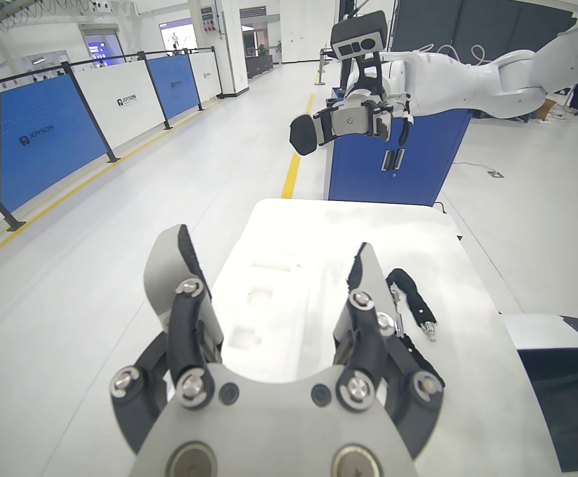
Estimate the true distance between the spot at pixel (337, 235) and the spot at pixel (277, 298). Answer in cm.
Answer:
~28.1 cm
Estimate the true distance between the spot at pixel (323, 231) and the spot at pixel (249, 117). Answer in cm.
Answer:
~412.7 cm
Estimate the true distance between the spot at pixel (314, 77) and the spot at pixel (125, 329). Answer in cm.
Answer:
~721.5 cm
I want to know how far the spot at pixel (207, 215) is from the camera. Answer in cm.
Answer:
Roughly 179.1 cm.
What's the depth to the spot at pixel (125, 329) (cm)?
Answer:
108.7 cm.
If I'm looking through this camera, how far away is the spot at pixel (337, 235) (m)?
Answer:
The depth is 0.614 m.
